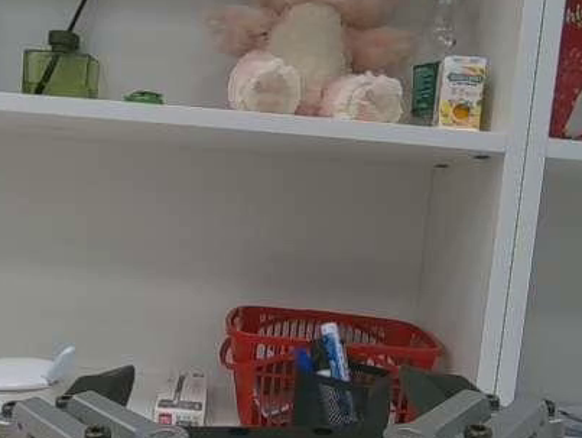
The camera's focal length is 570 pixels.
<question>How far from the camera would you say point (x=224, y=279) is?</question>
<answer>77.9 centimeters</answer>
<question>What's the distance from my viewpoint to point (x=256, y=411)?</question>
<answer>62.5 centimeters</answer>
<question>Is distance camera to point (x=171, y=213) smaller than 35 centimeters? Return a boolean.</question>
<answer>false</answer>
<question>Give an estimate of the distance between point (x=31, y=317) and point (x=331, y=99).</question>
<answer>51.0 centimeters</answer>
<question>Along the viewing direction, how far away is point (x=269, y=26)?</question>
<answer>67.9 centimeters</answer>
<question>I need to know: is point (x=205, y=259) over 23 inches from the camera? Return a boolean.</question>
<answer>true</answer>
